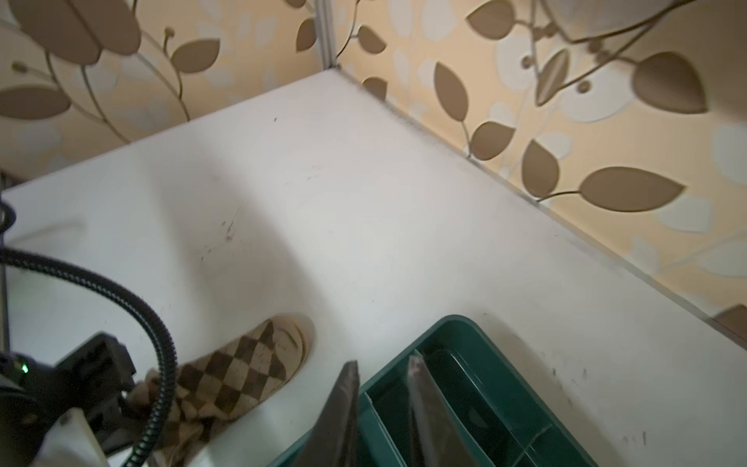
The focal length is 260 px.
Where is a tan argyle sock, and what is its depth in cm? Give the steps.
Location: (229, 380)
Edges: (198, 358), (243, 414)
Span in the image = sqrt((243 - 198)**2 + (414 - 358)**2) = 72 px
Real span ~ 8.3 cm
Depth = focal length * real span / span in the image = 260 * 8.3 / 72 = 30.0 cm
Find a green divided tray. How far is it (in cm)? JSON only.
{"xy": [512, 432], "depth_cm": 27.6}
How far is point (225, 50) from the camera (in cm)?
61.3
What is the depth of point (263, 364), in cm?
31.4
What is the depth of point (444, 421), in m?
0.07
